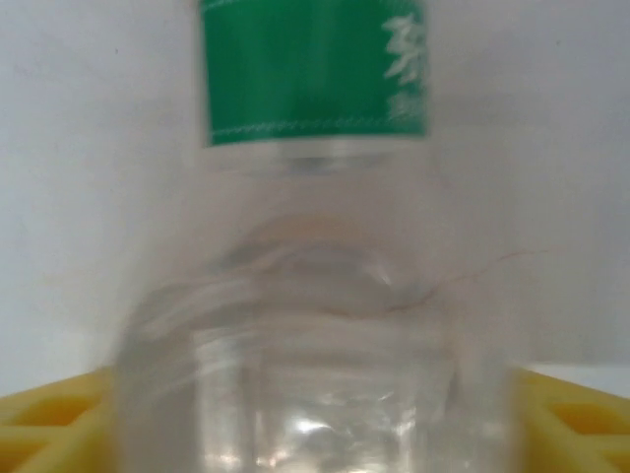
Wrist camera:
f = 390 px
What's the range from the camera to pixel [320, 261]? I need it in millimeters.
Approximately 100 mm

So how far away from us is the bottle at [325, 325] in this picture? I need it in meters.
Approximately 0.103 m

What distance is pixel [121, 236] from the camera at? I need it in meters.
Approximately 0.103 m

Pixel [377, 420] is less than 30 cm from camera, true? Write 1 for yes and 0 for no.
1

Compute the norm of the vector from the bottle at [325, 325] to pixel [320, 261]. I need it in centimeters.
Approximately 1.7 cm

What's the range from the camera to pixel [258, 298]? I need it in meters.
Approximately 0.103 m

